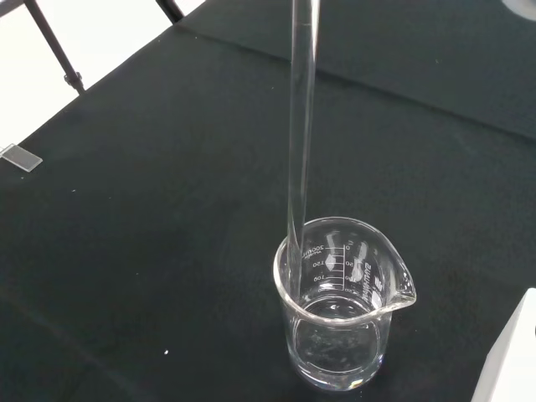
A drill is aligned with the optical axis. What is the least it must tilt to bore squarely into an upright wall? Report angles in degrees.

around 50 degrees

